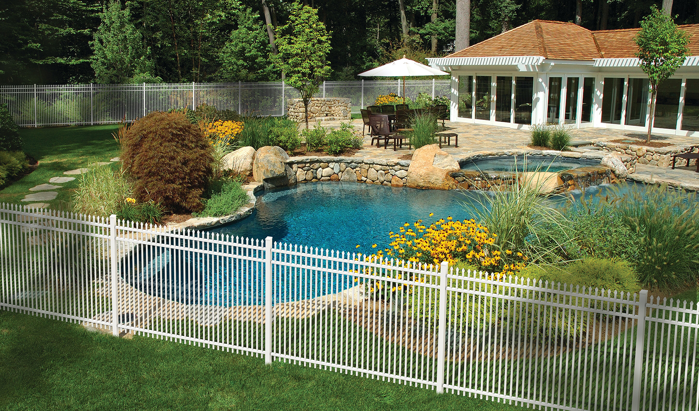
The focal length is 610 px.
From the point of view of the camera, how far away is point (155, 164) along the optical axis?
11023mm

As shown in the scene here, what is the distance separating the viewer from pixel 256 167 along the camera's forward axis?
49.6 feet

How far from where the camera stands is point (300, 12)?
63.5 ft

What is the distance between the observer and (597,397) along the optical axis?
5152 mm

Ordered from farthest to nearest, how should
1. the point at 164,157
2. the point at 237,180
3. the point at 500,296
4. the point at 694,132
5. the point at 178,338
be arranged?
the point at 694,132, the point at 237,180, the point at 164,157, the point at 178,338, the point at 500,296

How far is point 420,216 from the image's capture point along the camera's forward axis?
1255 cm

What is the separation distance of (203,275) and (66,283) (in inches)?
76.6

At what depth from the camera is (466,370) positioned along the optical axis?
5.88m

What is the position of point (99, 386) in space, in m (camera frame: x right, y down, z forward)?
(-2.31, 1.67, 5.60)

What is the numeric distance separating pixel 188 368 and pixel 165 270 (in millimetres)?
1099

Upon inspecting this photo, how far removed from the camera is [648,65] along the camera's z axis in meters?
17.8

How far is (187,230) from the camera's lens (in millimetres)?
7016

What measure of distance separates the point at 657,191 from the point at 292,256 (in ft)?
17.9

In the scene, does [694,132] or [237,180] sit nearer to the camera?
[237,180]

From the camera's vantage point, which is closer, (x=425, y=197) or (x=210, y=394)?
(x=210, y=394)

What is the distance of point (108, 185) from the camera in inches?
427

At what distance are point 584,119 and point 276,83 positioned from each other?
43.5 feet

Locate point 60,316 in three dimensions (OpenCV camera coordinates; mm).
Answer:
(-3405, 1310, 7141)

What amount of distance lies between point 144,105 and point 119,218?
51.1 ft

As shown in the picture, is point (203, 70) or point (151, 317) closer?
point (151, 317)

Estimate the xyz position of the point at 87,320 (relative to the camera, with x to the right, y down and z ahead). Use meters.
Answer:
(-3.02, 1.33, 6.96)

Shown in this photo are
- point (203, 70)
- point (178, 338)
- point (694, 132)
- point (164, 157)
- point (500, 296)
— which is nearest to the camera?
point (500, 296)

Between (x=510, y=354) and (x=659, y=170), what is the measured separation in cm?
1250
